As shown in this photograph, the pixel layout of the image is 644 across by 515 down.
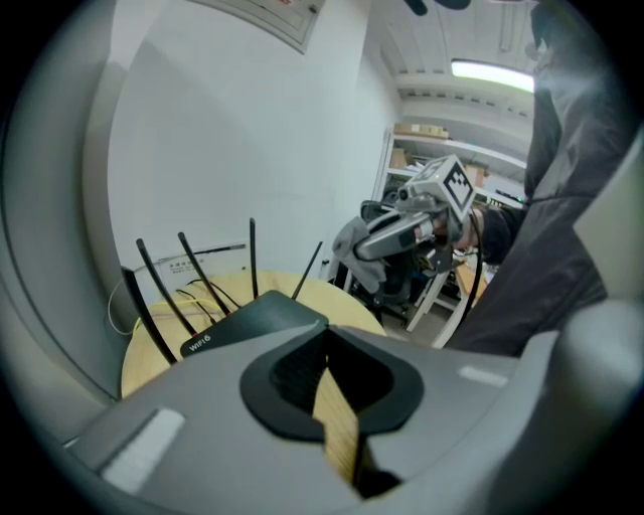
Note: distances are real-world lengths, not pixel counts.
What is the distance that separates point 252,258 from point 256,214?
264mm

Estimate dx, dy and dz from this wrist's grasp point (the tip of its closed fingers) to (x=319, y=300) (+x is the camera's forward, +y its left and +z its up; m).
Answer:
(0.326, 0.016, -0.082)

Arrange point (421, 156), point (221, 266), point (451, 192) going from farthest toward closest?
point (421, 156), point (221, 266), point (451, 192)

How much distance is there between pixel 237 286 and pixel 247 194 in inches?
11.62

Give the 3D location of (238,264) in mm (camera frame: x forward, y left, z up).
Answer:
(491, 291, -34)

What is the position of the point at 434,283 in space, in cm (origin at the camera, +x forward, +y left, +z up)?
(100.6, -86.2, -22.2)

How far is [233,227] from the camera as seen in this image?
1.510 feet

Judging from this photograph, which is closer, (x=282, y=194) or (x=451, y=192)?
(x=451, y=192)

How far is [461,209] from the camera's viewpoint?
143 millimetres

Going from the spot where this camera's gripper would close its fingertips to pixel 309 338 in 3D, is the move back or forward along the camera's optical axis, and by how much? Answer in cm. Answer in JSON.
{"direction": "back", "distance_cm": 2.2}

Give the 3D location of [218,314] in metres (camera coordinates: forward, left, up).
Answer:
(0.303, 0.243, -0.141)

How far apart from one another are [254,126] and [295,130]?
17.1 cm

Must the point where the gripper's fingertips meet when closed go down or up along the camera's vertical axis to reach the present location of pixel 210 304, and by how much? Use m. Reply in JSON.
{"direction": "down", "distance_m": 0.072}

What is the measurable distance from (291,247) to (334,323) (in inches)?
17.36

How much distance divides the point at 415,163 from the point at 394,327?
177.3 cm

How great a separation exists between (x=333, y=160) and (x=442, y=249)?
0.714 metres

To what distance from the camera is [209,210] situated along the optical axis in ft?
1.240

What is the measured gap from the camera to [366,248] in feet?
0.584

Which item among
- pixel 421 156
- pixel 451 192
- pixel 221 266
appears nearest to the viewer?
pixel 451 192

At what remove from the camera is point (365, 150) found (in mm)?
1204

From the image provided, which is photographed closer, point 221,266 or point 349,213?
point 221,266

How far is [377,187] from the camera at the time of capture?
5.355 ft

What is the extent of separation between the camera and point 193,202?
1.093 ft

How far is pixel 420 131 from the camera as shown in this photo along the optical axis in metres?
1.130

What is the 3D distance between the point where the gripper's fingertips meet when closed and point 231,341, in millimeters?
217

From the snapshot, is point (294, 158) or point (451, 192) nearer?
point (451, 192)

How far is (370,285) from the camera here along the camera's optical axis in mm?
181
